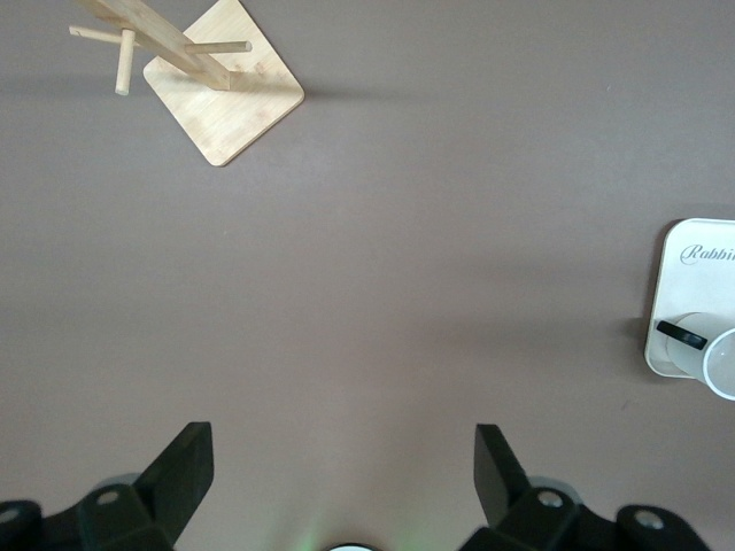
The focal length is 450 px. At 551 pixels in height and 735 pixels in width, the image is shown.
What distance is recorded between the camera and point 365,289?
63.0cm

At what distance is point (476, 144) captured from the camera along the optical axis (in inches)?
23.20

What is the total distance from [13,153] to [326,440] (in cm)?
61.1

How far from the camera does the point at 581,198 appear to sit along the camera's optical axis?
23.38 inches

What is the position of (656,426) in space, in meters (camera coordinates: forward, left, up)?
(0.643, -0.416, -0.213)

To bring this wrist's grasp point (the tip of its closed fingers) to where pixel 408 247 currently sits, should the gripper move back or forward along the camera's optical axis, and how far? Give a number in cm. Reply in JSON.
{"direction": "forward", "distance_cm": 45.3}

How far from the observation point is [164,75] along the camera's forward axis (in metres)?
0.586

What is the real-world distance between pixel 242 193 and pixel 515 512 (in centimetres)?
58.3

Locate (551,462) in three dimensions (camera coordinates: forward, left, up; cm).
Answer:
(66.0, -27.0, -27.2)

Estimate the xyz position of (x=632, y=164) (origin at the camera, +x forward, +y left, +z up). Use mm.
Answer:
(583, -345, 153)

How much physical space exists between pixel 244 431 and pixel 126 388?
0.191 meters

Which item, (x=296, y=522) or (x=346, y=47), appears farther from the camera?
(x=296, y=522)

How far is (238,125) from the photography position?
1.945 ft

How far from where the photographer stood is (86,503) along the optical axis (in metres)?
0.104

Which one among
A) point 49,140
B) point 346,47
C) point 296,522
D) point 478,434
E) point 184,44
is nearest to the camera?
point 478,434

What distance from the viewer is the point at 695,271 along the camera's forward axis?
0.599m

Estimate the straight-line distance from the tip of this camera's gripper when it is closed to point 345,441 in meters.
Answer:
0.539

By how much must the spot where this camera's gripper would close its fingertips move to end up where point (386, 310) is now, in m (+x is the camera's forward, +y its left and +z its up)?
(0.469, -0.032, 0.019)

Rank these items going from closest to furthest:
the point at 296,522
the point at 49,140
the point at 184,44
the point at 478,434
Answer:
the point at 478,434 → the point at 184,44 → the point at 49,140 → the point at 296,522

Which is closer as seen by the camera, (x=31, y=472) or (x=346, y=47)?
(x=346, y=47)

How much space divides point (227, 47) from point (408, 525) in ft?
2.271

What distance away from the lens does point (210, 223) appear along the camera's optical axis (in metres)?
0.626

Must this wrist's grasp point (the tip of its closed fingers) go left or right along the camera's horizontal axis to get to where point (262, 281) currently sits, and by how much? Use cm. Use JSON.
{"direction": "left", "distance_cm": 14.5}

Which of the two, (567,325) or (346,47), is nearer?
(346,47)

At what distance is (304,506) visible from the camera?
27.34 inches

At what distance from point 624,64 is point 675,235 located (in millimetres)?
233

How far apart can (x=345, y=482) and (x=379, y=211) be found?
41.6 cm
